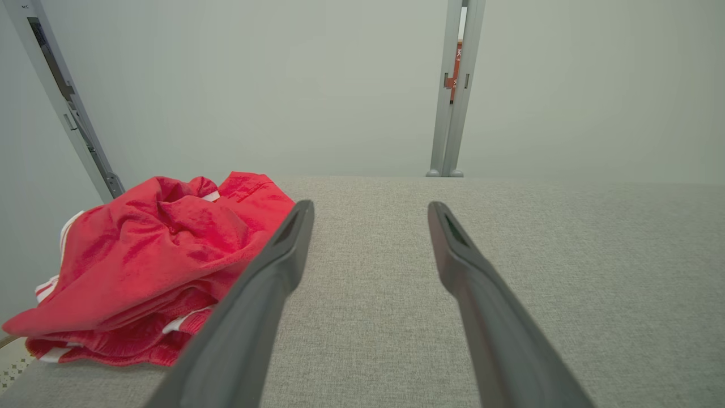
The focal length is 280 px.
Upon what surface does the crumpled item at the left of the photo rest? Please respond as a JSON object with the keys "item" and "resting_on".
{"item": "red cloth", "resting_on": "grey fabric-like surface"}

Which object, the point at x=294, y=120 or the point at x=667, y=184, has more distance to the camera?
The point at x=294, y=120.

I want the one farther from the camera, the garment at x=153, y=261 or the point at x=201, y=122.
The point at x=201, y=122.

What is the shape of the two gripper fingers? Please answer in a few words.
Long and tapered, narrowing towards the tips

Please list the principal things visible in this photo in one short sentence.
The photo shows a crumpled red cloth with white trim, two grey gripper fingers, a grey textured surface, and pale panels with metal frame posts.

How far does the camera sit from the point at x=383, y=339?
Approximately 22.3cm.

